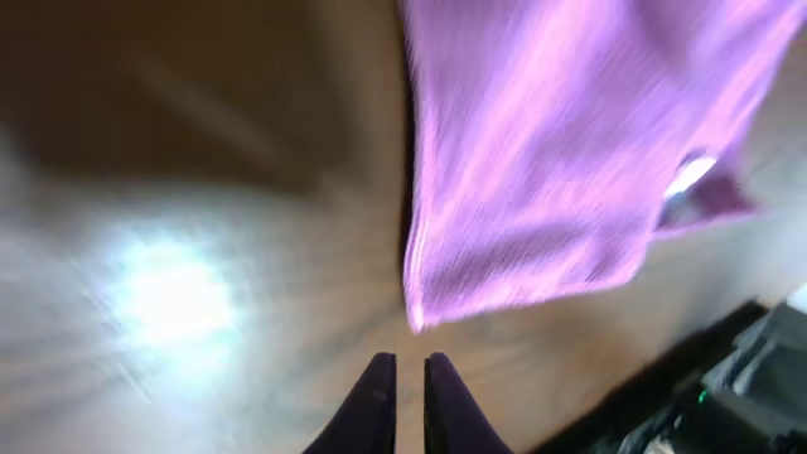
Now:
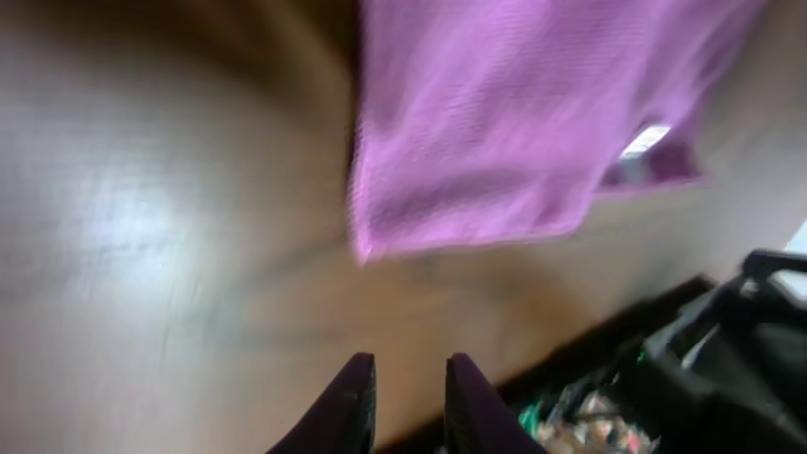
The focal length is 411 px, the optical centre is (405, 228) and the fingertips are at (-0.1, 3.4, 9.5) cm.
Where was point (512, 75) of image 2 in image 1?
[559, 130]
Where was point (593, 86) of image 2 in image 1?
[640, 135]
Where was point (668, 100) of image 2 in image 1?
[711, 132]
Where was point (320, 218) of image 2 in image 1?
[377, 294]
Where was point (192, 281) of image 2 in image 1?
[247, 371]
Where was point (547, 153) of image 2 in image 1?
[599, 205]
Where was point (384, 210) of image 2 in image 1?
[438, 279]
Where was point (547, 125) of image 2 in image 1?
[597, 179]
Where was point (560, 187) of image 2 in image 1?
[616, 234]
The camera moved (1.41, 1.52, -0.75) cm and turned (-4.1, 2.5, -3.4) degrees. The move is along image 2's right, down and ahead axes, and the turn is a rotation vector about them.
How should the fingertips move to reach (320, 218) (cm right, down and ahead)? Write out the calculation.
In image 1: (377, 294)
Lens distortion: small
With the camera's turn undone = (377, 294) rotated by (4.1, -2.5, 3.4) degrees = (356, 262)
Disparity in y = 262 - 218 = 44 px
Pixels from centre = 262 - 228 = 34 px
Depth = (focal length * move down - pixels from centre * move ahead) / disparity = (411 * 1.52 - 34 * (-0.75)) / 44 = (624.72 - (-25.5)) / 44 = 650.22 / 44 = 14.8 cm
Right of the camera = (x - centre x) * depth / focal length = (320 - 405) * 14.8 / 411 = -3.1 cm
Down from the camera = (y - centre y) * depth / focal length = (218 - 228) * 14.8 / 411 = -0.4 cm
Offset = (right, down, depth) - fingertips = (-3.1, -0.4, 14.8) - (-0.1, 3.4, 9.5) = (-3.0, -3.8, 5.3) cm
Between the fingers? no
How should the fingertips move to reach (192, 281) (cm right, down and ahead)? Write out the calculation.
In image 1: (247, 371)
Lens distortion: small
With the camera's turn undone = (247, 371) rotated by (4.1, -2.5, 3.4) degrees = (222, 331)
Disparity in y = 331 - 281 = 50 px
Pixels from centre = 331 - 228 = 103 px
Depth = (focal length * move down - pixels from centre * move ahead) / disparity = (411 * 1.52 - 103 * (-0.75)) / 50 = (624.72 - (-77.25)) / 50 = 701.97 / 50 = 14.0 cm
Right of the camera = (x - centre x) * depth / focal length = (192 - 405) * 14.0 / 411 = -7.3 cm
Down from the camera = (y - centre y) * depth / focal length = (281 - 228) * 14.0 / 411 = 1.8 cm
Offset = (right, down, depth) - fingertips = (-7.3, 1.8, 14.0) - (-0.1, 3.4, 9.5) = (-7.2, -1.6, 4.5) cm
Between the fingers? no
